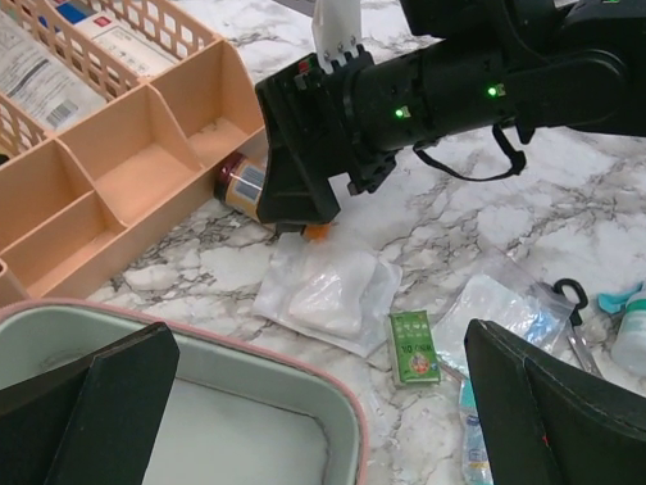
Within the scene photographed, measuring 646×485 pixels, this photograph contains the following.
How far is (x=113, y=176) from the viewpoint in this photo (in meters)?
0.410

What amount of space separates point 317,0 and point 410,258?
0.232m

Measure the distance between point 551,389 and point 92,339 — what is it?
0.968 feet

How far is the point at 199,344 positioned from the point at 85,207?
14.2 cm

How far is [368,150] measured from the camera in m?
0.340

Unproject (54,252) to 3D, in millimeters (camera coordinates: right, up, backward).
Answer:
(-191, -7, -364)

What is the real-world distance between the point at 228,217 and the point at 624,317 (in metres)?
0.367

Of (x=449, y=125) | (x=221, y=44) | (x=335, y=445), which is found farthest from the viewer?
(x=221, y=44)

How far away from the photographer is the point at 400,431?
1.213ft

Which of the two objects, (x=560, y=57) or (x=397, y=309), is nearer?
(x=560, y=57)

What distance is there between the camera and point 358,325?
1.285 ft

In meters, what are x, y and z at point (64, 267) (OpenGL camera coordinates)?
(-0.190, -0.019, -0.376)

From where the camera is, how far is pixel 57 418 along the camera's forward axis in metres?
0.087

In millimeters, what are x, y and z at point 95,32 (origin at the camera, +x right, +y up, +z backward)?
(-206, 189, -472)

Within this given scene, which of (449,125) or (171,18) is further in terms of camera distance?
(171,18)

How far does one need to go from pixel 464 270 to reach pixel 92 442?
0.401 meters

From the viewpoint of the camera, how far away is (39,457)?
0.081 metres

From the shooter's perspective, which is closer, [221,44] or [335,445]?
[335,445]

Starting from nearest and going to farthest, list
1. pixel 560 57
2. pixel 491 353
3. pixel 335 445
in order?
pixel 491 353, pixel 560 57, pixel 335 445

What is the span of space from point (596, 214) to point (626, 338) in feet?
0.527

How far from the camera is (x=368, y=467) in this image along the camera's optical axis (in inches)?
13.87

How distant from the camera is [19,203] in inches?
13.96

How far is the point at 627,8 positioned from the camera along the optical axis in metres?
0.219
